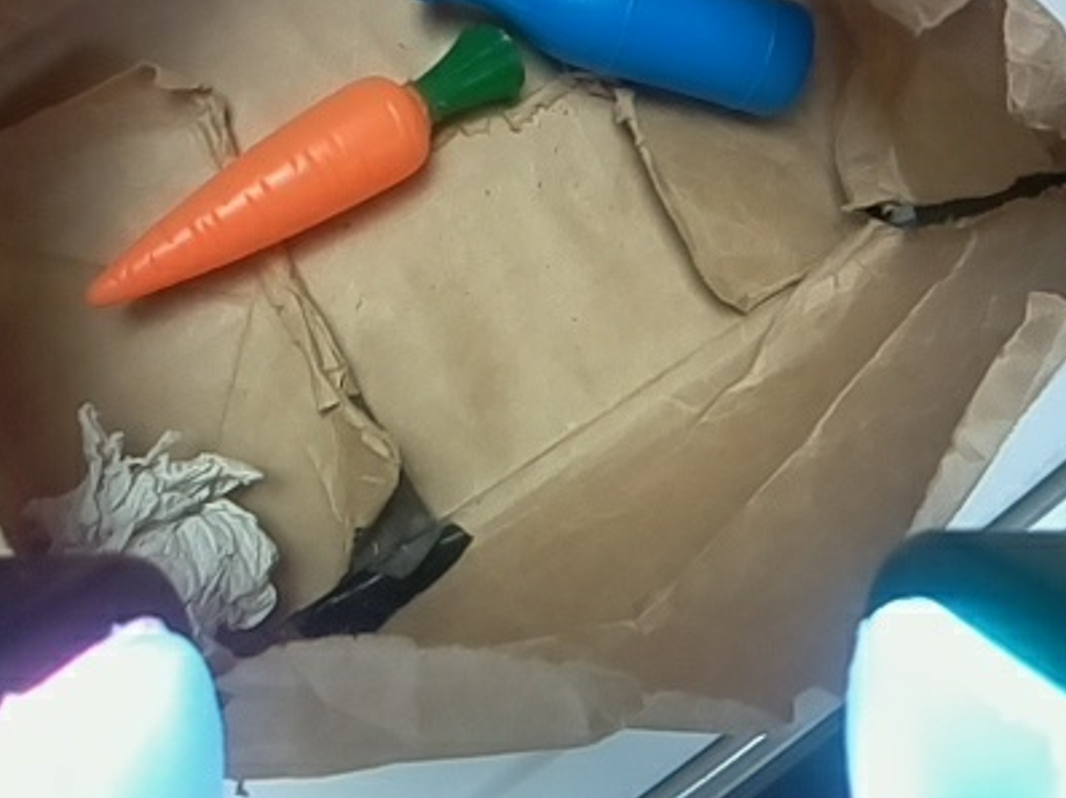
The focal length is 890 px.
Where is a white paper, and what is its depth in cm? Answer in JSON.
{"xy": [175, 520], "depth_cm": 20.2}
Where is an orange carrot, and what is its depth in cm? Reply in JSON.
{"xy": [269, 188], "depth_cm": 22.1}
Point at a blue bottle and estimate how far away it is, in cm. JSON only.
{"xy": [628, 17], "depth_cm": 23.4}
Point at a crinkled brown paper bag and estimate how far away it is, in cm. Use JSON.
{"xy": [949, 322], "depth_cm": 17.0}
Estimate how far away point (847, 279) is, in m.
0.249
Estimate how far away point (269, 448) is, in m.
0.235
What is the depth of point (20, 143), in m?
0.229
